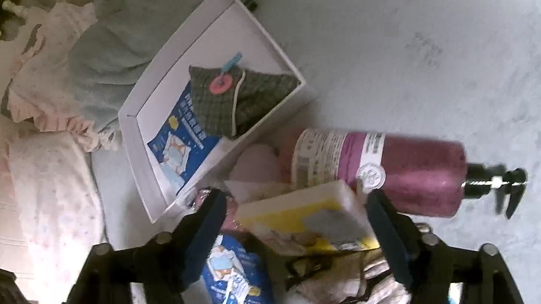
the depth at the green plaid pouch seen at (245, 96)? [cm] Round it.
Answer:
roughly 20 cm
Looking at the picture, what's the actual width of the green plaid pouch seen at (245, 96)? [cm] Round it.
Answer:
roughly 6 cm
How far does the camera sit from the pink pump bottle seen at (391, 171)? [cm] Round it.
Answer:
roughly 13 cm
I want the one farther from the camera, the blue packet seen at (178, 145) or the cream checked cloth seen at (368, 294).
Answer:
the blue packet
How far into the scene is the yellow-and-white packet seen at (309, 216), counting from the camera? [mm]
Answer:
roughly 138 mm
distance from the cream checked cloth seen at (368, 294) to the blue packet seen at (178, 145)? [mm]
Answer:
roughly 276 mm
